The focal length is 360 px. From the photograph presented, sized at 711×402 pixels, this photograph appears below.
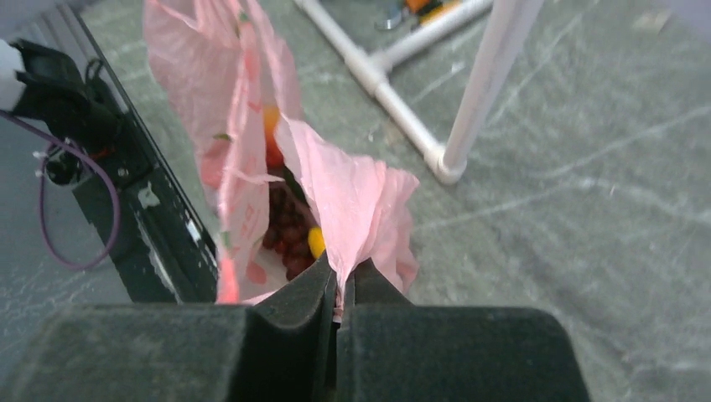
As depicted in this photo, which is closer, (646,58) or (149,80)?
(646,58)

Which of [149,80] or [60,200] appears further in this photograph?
[149,80]

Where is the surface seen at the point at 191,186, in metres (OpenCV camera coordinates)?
(-0.241, -0.018, 0.513)

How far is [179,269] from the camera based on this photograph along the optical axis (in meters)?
0.477

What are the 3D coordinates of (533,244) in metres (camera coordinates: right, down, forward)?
(0.210, 0.056, 0.443)

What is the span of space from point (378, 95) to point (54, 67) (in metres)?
0.393

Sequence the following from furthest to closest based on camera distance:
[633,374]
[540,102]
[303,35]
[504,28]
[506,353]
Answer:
[303,35]
[540,102]
[633,374]
[504,28]
[506,353]

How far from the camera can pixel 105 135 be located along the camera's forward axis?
510 mm

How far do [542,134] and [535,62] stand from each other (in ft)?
0.367

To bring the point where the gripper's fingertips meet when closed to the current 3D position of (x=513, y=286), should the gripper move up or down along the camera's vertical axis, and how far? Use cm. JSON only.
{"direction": "down", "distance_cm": 8.6}

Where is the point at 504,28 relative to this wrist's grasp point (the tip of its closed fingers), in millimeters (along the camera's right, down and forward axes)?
(88, -118, 60)

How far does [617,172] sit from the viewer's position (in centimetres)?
45.7

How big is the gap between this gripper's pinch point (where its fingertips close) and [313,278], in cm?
5.3

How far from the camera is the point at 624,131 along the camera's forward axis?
1.544ft

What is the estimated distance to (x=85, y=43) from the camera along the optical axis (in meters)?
0.604

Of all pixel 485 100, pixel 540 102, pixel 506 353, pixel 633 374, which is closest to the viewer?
pixel 506 353

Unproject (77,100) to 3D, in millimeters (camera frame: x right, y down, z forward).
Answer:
(-352, -122, 444)

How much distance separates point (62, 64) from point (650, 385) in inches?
30.29

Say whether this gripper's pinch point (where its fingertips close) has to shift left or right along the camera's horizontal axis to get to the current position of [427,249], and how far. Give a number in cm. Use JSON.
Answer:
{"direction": "right", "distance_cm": 8.7}

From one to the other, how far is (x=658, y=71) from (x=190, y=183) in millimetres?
664

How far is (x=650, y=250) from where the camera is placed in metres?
0.428

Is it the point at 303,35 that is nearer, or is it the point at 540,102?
the point at 540,102

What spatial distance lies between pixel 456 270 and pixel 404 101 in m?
0.243

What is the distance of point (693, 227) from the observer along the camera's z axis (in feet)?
1.410

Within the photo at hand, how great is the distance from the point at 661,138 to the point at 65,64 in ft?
2.477

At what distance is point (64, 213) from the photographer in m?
0.516

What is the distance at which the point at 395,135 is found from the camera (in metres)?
0.502
